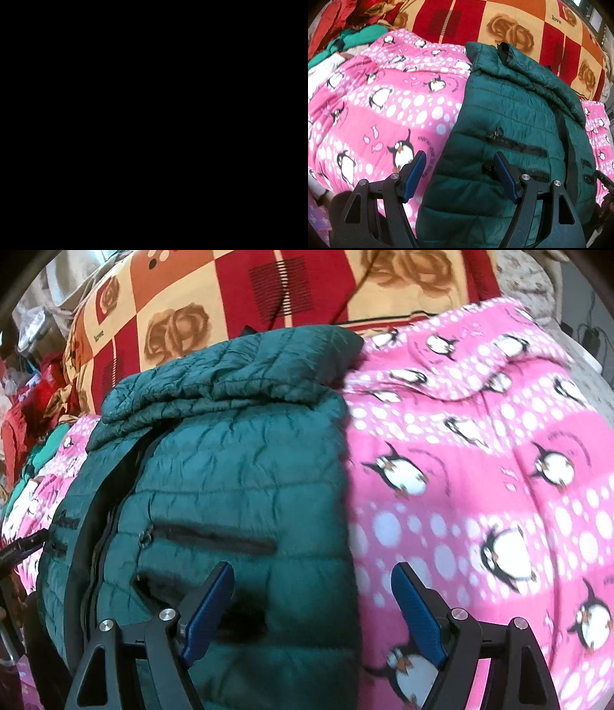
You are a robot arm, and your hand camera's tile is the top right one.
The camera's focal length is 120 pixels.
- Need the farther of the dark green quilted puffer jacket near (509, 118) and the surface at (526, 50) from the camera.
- the surface at (526, 50)
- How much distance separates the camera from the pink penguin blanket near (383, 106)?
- 17.4 centimeters
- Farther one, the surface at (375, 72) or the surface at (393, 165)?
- the surface at (375, 72)
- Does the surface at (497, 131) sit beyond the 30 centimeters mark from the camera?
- no
